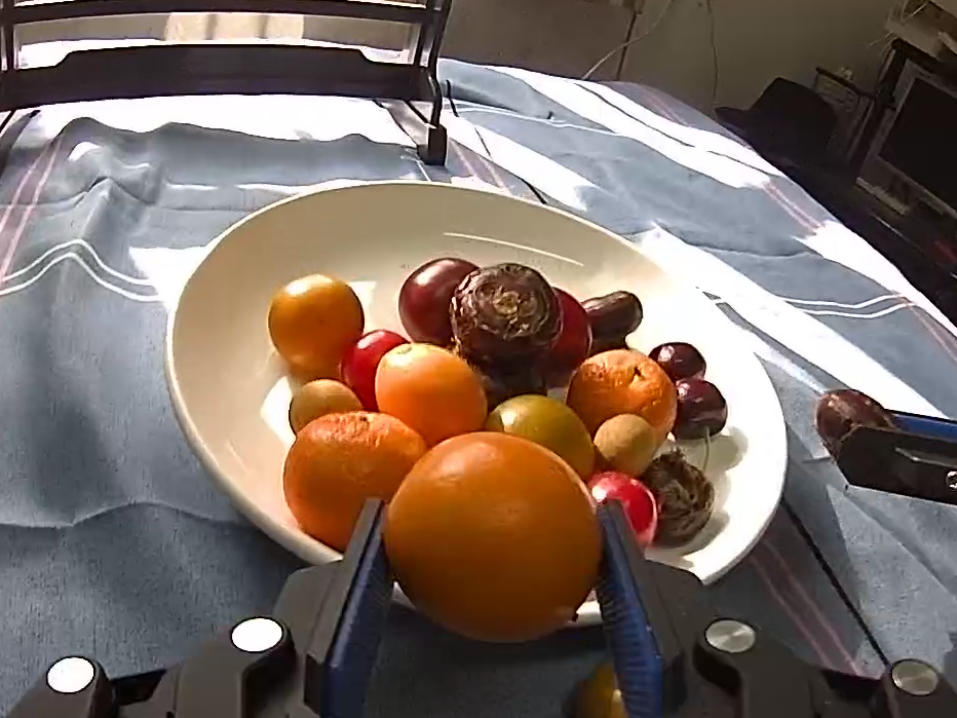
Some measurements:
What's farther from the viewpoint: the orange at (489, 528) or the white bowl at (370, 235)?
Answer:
The white bowl
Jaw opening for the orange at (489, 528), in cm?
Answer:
About 3.7 cm
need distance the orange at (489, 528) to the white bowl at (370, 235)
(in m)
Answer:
About 0.245 m
